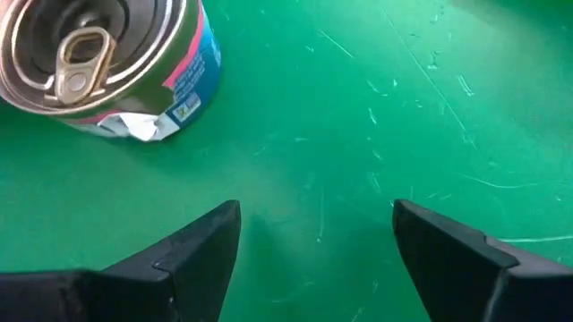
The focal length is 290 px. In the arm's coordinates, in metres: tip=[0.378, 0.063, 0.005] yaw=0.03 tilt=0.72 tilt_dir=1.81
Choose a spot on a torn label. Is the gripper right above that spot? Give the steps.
Torn label: at (144, 125)
Spot straight below the gripper: (319, 215)
Error right in the picture ≈ -0.070 m
Error up in the picture ≈ 0.035 m
Picture right, in the arm's axes = (cos(yaw), sin(yaw)) = (cos(0.03), sin(0.03)) = (1.000, 0.030)
Picture up, in the arm's axes = (-sin(yaw), cos(yaw)) = (-0.030, 1.000)
Move = error right × picture right + error up × picture up = -0.070 × (1.000, 0.030) + 0.035 × (-0.030, 1.000) = (-0.071, 0.033) m
New position = tip + move = (0.378, 0.063) + (-0.071, 0.033) = (0.307, 0.096) m
Distance to move = √((-0.071)² + 0.033²) = 0.078 m
Lined up (within 0.02 m)? 0.078 ≥ 0.02, so no
